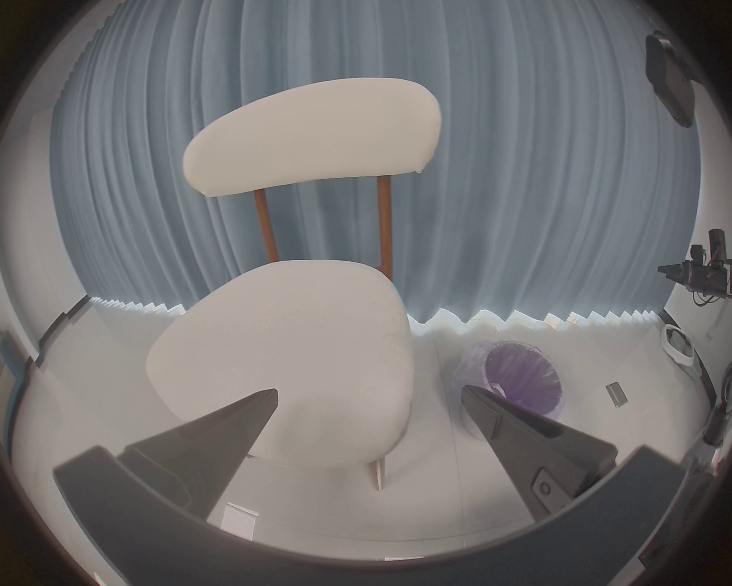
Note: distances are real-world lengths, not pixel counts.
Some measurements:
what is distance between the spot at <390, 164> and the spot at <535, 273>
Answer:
Around 84 centimeters, point to point.
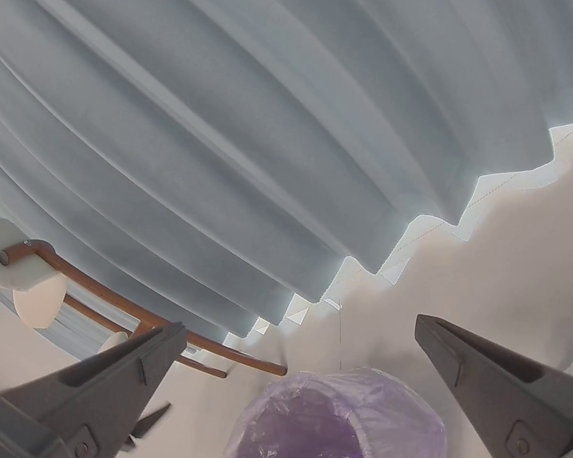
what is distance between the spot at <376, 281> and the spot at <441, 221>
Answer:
Around 21 centimeters, point to point.
